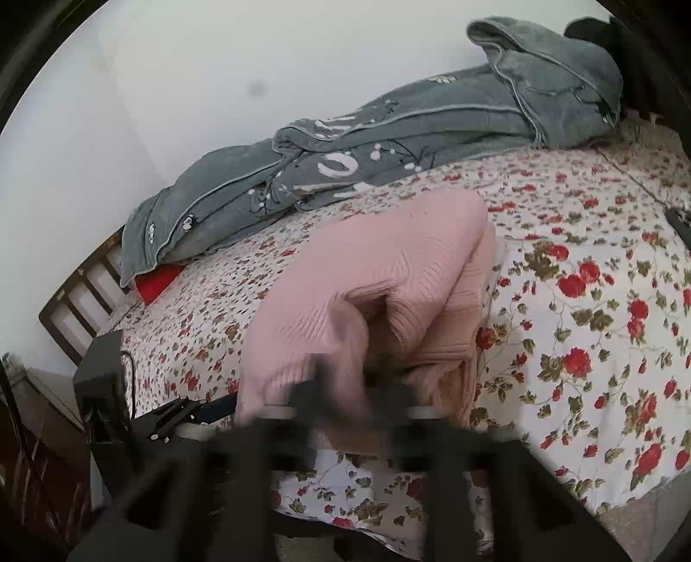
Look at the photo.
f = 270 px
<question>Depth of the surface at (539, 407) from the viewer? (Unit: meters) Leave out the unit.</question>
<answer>0.125</answer>
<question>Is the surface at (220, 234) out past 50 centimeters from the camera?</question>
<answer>yes</answer>
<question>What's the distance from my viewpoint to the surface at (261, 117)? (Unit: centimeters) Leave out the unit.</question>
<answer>82.3</answer>
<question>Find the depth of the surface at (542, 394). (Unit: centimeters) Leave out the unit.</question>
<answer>12.8</answer>
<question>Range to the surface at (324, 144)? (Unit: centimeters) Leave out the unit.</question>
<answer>58.9</answer>
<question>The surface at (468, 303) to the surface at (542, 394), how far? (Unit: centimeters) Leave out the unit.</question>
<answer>7.9</answer>
